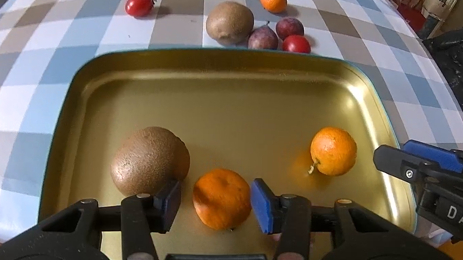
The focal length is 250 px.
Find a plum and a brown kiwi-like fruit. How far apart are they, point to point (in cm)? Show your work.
Plum: pixel (262, 37), depth ≈ 26.8 cm
Brown kiwi-like fruit: pixel (153, 157), depth ≈ 15.9 cm
Gap across the image ≈ 15.0 cm
Depth gap = 26.8 − 15.9 = 10.9 cm
Distance = √(gap across the image² + depth gap²) = √(15.0² + 10.9²) = 18.5 cm
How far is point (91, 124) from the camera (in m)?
0.219
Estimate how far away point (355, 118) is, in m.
0.256
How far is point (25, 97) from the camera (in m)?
0.229
